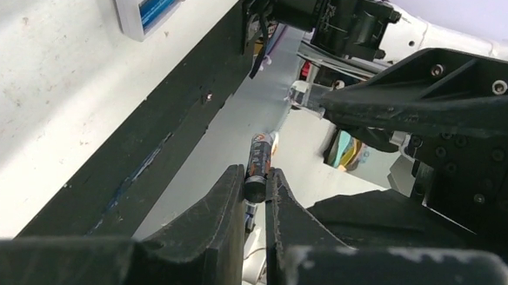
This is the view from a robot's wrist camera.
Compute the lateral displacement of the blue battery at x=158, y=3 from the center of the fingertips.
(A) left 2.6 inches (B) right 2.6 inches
A
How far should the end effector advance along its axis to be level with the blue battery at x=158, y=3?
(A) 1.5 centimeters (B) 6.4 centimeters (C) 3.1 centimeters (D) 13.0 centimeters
D
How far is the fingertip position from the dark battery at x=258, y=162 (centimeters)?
0.5 centimeters
